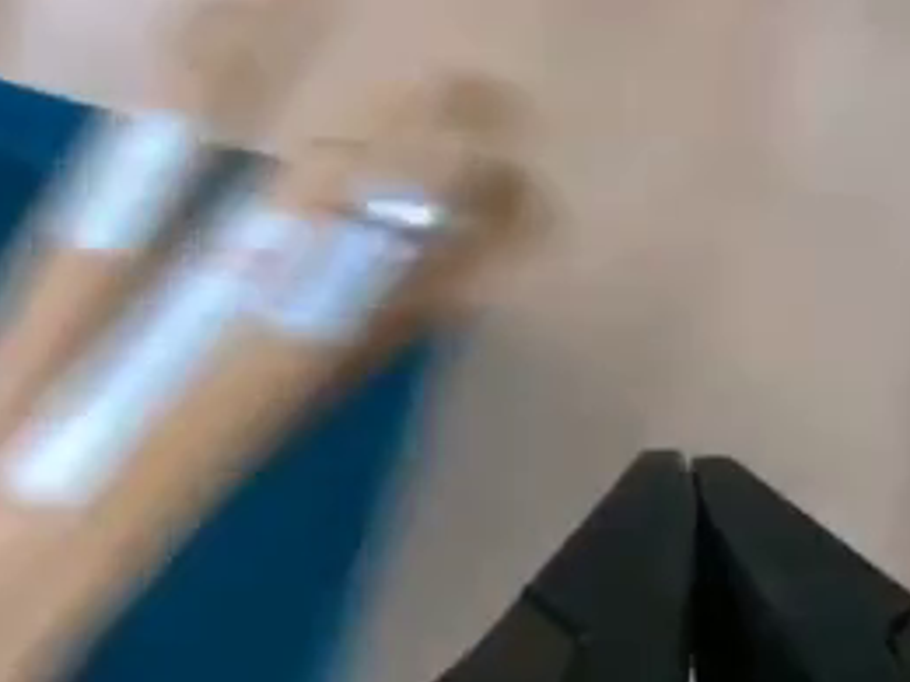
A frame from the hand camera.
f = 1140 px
What depth would a depth sensor at the camera report for the white label @ column 138, row 372 in cm?
25.4 centimeters
how long the white label @ column 138, row 372 is in cm?
8.9 centimeters
